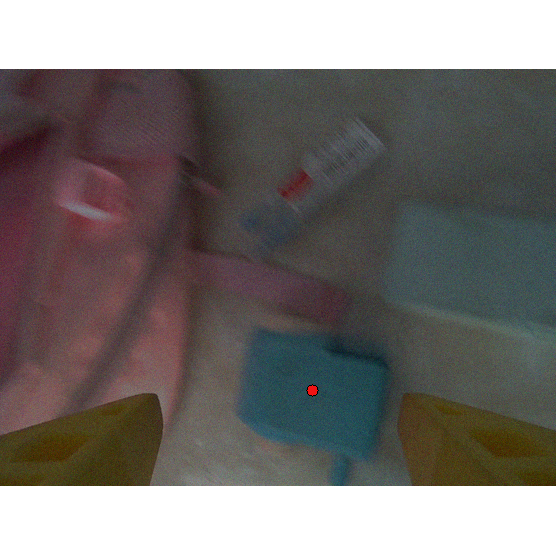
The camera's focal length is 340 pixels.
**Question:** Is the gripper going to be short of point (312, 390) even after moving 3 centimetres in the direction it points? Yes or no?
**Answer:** Yes.

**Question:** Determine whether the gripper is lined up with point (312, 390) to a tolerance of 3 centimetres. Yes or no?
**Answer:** No.

